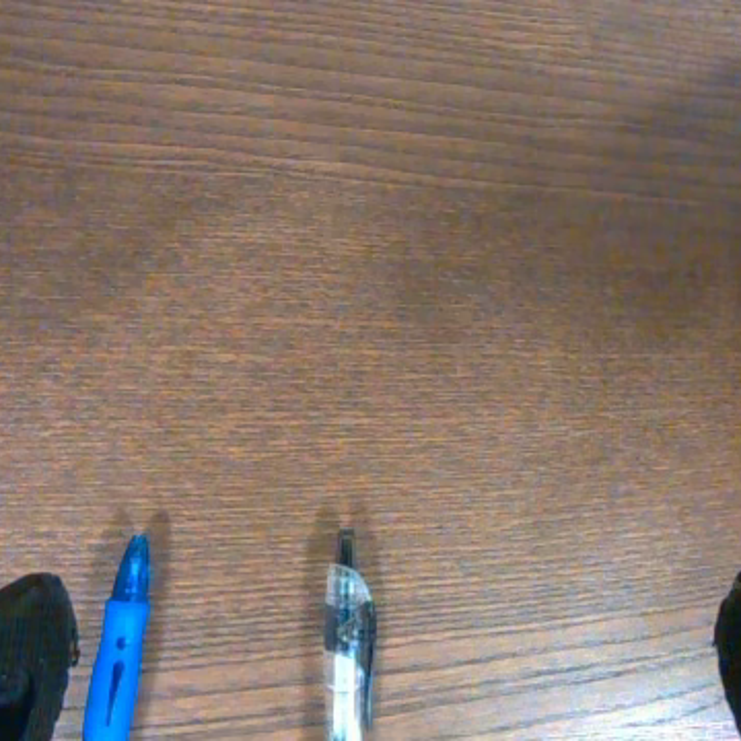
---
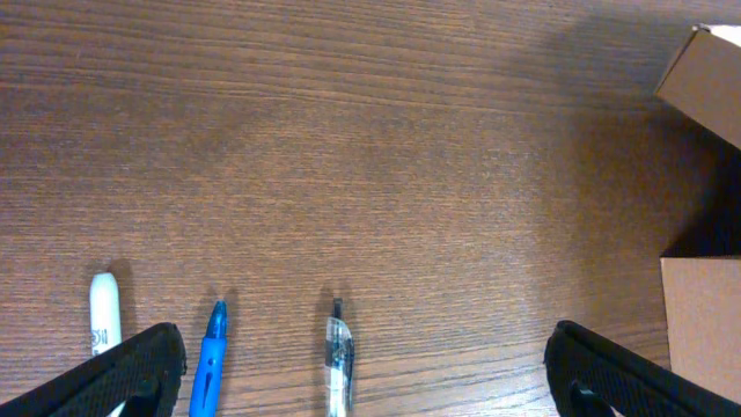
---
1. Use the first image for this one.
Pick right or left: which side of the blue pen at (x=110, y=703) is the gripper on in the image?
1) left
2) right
2
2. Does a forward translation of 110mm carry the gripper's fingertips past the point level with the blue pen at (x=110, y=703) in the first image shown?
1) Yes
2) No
1
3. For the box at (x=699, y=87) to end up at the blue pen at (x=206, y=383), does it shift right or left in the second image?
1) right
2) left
2
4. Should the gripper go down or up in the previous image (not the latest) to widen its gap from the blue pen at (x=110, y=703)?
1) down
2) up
2
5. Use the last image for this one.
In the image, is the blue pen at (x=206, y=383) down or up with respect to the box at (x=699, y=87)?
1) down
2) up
1
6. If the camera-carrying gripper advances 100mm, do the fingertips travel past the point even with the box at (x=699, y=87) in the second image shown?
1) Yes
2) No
2
